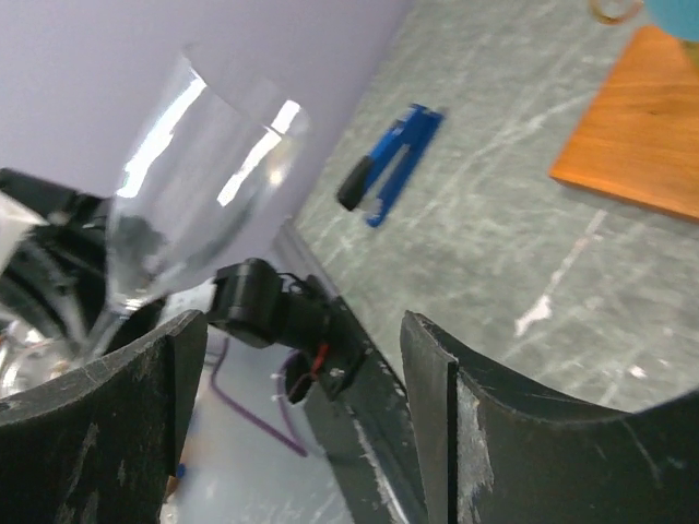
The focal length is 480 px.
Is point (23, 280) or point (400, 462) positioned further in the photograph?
point (400, 462)

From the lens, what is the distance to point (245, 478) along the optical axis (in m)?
0.626

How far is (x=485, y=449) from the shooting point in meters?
0.074

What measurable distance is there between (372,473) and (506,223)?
0.251 m

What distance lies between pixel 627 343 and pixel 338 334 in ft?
1.039

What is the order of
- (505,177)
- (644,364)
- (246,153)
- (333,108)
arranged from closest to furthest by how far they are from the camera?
(246,153) < (644,364) < (505,177) < (333,108)

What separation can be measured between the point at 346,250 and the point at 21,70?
0.497m

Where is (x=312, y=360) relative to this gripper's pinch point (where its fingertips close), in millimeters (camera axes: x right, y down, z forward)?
(-30, 101, 422)

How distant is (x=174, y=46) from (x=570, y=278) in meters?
0.599

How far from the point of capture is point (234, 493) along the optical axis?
0.635 m

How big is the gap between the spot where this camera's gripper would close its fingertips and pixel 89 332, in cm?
19.7

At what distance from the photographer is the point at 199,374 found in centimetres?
13.3

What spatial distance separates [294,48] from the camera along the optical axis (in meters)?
0.710

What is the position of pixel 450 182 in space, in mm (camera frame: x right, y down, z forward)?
(103, -82, 496)

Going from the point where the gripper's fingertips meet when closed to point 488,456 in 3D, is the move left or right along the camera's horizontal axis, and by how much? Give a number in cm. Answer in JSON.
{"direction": "right", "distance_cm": 3.5}

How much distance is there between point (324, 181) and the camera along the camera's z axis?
76.4cm

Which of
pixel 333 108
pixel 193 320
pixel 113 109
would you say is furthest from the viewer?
pixel 333 108

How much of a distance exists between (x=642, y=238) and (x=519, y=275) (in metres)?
0.092

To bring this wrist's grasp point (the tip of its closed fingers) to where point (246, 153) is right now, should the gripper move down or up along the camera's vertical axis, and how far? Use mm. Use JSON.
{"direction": "up", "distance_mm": 57}

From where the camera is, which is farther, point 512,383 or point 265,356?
point 265,356

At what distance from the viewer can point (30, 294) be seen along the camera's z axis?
288 mm

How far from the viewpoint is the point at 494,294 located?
396mm

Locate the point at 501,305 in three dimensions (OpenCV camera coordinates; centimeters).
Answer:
(12.1, 3.4, 38.7)

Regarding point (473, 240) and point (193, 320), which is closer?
point (193, 320)

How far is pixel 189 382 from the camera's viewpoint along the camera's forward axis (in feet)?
0.409

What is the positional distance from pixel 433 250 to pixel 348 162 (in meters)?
0.287

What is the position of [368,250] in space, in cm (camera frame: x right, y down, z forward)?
(2.2, -1.4, 58.0)
